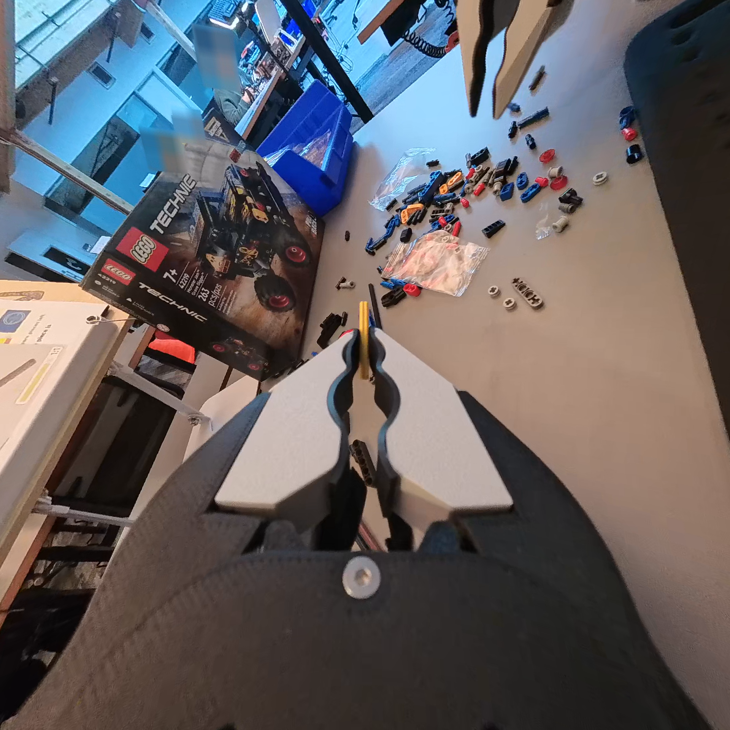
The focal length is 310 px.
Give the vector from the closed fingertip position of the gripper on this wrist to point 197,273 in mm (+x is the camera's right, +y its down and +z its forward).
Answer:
(-158, -71, 136)

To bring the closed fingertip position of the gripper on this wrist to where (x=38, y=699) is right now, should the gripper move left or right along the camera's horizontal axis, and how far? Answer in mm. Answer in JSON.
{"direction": "left", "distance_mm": 44}

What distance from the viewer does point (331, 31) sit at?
163.93 inches

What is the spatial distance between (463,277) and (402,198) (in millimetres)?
176

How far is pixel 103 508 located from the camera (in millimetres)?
1125

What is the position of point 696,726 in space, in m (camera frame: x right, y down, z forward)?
(0.042, 0.046, 0.039)

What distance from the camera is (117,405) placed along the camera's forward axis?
1172 mm

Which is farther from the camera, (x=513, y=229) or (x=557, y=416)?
(x=513, y=229)

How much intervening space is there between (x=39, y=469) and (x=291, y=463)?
1.001 feet

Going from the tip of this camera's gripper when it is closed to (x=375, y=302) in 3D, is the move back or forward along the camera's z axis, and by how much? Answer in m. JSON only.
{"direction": "forward", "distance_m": 0.156}

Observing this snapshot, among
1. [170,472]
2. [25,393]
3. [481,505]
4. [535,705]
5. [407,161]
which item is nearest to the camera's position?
[535,705]

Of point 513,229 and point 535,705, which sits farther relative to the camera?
point 513,229

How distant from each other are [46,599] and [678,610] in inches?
85.03

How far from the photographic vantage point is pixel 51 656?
1429 millimetres

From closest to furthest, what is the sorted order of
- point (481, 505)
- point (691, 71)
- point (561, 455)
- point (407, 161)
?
point (481, 505) < point (561, 455) < point (691, 71) < point (407, 161)

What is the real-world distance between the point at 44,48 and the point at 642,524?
766.1 cm

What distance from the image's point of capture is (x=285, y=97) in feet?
8.274

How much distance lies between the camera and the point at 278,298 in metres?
0.357

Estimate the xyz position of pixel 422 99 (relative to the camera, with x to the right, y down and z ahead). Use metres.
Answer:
(0.084, -0.386, 0.446)

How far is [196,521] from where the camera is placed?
0.200 feet

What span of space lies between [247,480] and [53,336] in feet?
1.237

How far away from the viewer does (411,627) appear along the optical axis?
44 mm

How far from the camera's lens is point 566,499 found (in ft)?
0.212

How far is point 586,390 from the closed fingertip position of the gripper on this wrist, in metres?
0.120

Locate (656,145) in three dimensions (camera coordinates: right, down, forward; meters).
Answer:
(0.169, -0.128, 0.178)

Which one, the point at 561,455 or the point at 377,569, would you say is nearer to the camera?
the point at 377,569

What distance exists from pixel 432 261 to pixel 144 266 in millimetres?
245
